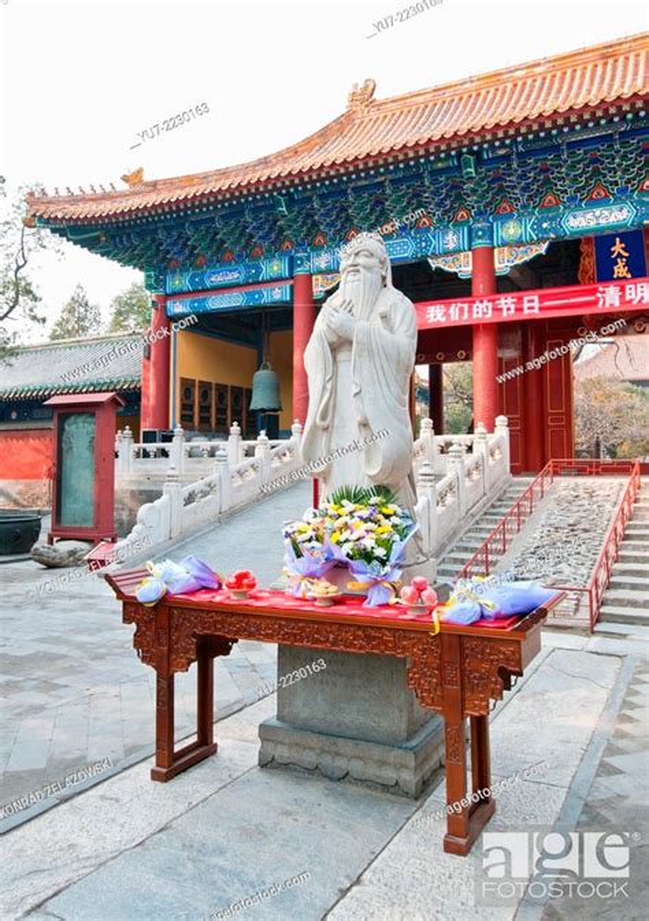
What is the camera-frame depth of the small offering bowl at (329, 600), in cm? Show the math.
Edges: (314, 600), (341, 599)
Actual span across the view ≈ 12.7 cm
Span in pixels = √((341 - 314)² + (600 - 599)²) = 27 px
Focal length ≈ 670 px
Depth = focal length × actual span / span in pixels = 670 × 12.7 / 27 = 315.1 cm
